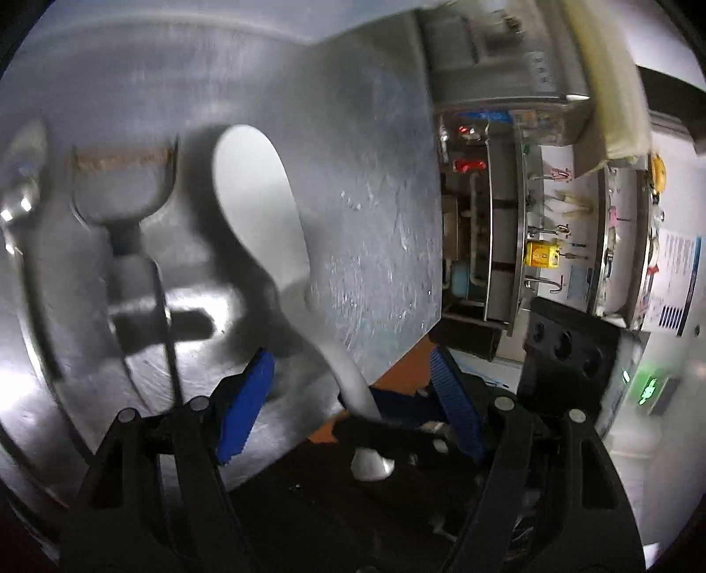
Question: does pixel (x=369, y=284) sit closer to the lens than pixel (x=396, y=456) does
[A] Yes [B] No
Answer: [B]

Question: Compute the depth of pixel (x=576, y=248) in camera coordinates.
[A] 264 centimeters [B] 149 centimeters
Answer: [B]

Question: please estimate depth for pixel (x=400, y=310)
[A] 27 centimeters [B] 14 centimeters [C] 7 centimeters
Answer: [A]

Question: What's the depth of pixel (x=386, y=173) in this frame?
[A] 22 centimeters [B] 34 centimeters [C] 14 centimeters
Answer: [A]

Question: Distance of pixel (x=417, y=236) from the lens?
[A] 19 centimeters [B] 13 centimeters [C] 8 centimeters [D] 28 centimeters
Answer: [D]

